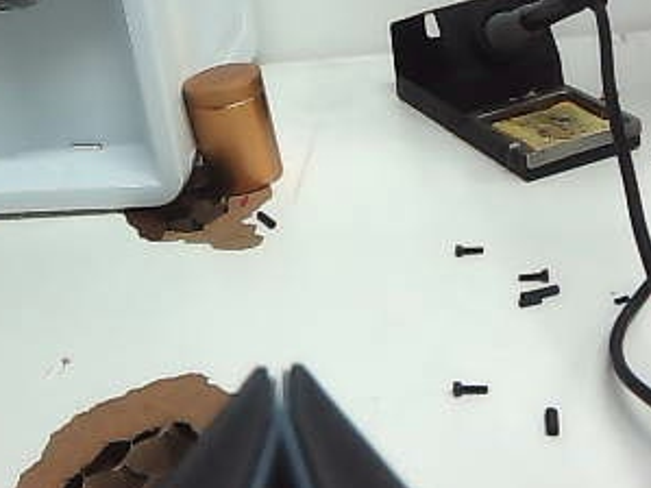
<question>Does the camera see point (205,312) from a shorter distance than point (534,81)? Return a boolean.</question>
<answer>true</answer>
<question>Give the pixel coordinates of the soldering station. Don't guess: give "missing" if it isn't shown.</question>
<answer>(510,99)</answer>
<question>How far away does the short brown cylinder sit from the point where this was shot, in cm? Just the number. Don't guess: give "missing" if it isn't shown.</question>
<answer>55.5</answer>
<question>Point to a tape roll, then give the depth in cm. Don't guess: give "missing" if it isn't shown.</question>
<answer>missing</answer>
